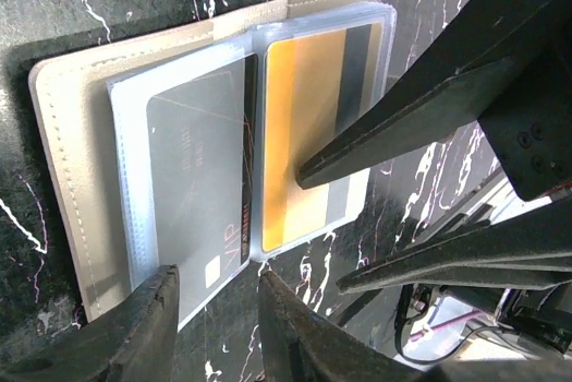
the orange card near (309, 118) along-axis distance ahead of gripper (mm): 61
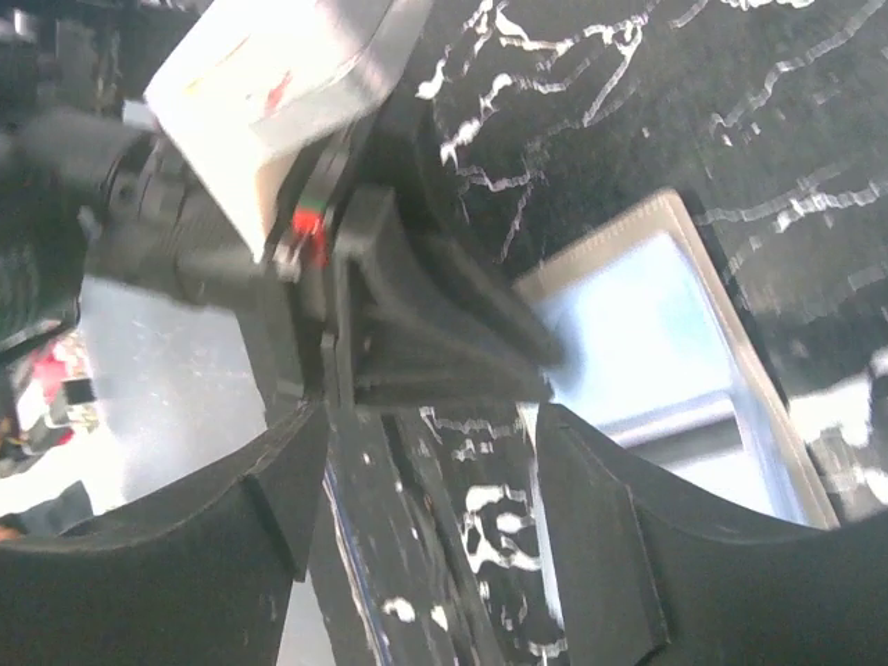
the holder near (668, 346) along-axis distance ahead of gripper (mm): 55
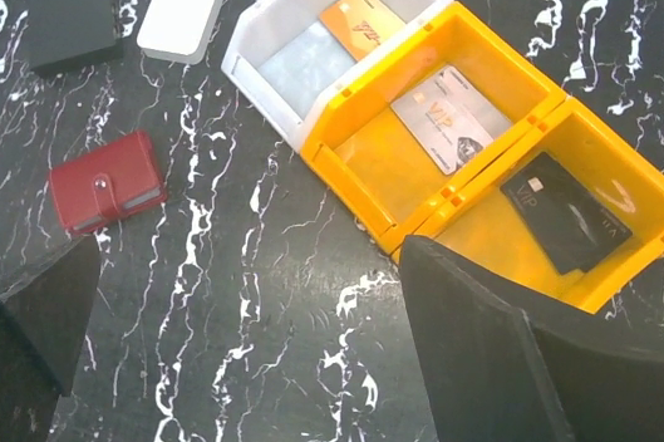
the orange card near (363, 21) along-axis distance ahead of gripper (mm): 386
